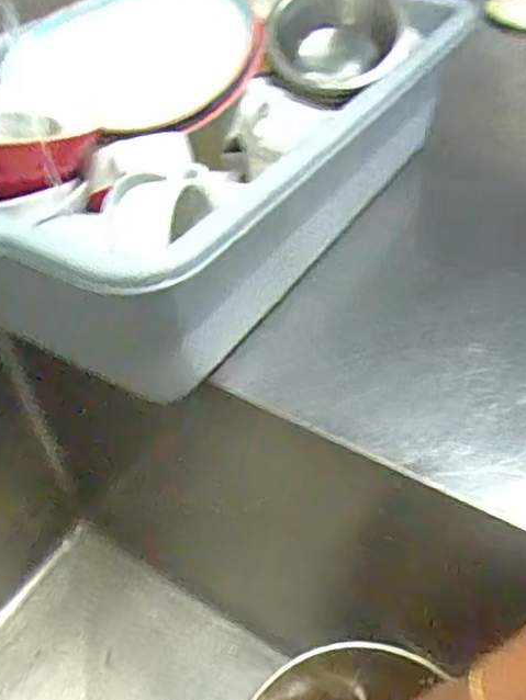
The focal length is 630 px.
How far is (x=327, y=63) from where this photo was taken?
25.11 inches

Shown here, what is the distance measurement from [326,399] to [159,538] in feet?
1.574

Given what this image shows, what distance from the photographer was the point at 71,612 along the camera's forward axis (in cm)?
93.4

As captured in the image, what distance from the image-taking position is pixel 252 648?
0.865 m

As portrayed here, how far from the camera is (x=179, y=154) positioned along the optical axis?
1.731 ft

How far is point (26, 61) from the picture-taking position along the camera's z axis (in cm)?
70.7

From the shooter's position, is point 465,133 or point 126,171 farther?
point 465,133

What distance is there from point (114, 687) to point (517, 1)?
4.404 ft

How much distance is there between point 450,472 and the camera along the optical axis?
1.543 feet

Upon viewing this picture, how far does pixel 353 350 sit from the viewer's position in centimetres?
56.1

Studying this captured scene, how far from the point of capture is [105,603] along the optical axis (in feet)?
3.093

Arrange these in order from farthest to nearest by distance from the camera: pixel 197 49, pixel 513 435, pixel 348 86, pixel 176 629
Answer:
1. pixel 176 629
2. pixel 197 49
3. pixel 348 86
4. pixel 513 435

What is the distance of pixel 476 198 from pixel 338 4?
33.5cm

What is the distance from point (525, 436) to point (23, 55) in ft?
2.133

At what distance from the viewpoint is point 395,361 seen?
553 mm

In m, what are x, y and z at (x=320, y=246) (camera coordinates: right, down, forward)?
(0.060, -0.108, 0.659)

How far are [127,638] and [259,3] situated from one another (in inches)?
33.89

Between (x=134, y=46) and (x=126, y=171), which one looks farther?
(x=134, y=46)

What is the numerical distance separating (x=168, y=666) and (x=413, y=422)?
1.913 feet

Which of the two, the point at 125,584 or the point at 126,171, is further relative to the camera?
the point at 125,584

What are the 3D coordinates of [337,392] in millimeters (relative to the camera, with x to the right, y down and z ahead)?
(63, 35, 530)

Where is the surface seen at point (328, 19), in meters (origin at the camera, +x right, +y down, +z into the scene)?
(0.066, -0.333, 0.630)

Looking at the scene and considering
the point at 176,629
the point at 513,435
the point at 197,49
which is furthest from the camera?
the point at 176,629
